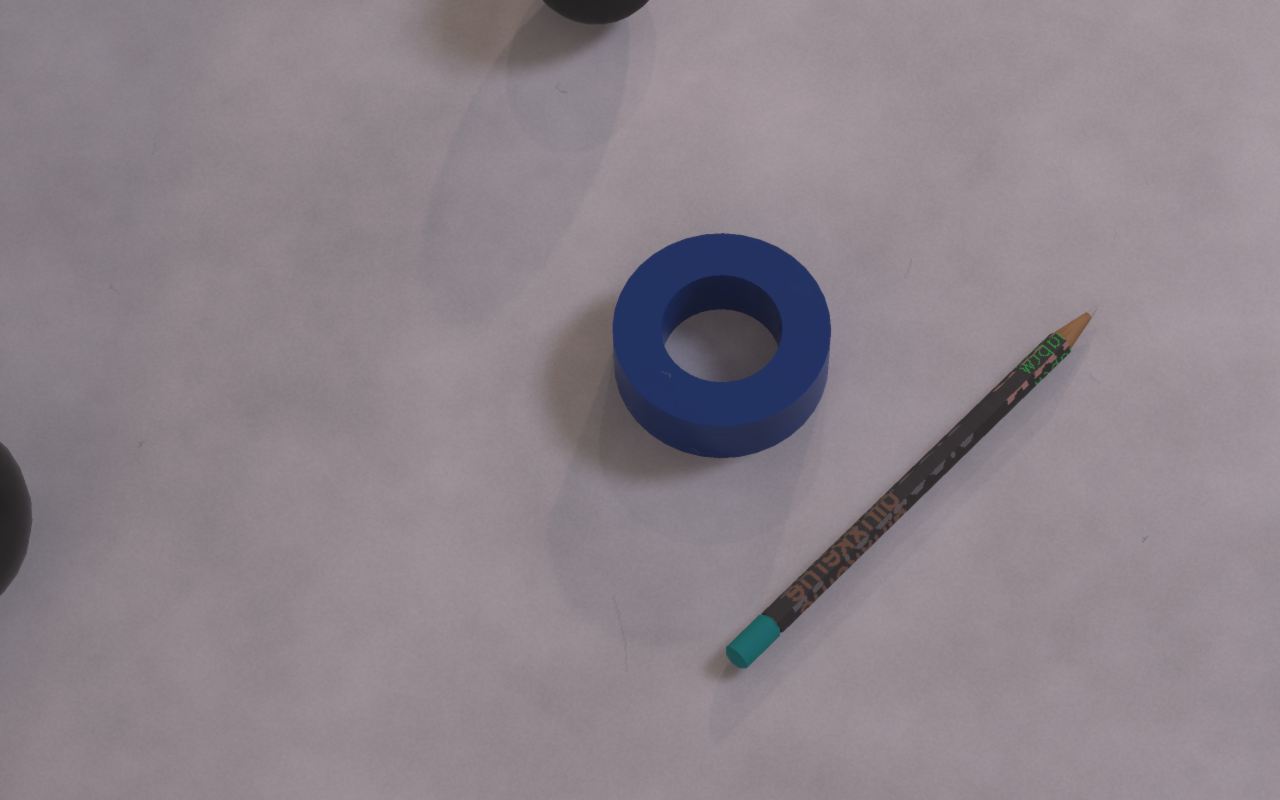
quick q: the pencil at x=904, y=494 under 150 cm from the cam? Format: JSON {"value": true}
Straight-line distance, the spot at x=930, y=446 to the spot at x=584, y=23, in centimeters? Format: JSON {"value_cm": 15.8}
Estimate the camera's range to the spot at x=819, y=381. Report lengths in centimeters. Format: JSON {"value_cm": 91.4}
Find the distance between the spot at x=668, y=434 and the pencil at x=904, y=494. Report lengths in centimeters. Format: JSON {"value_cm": 6.4}
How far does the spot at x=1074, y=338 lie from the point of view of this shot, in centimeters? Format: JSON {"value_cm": 92.7}
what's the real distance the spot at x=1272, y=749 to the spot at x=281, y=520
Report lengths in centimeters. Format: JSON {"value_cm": 26.2}
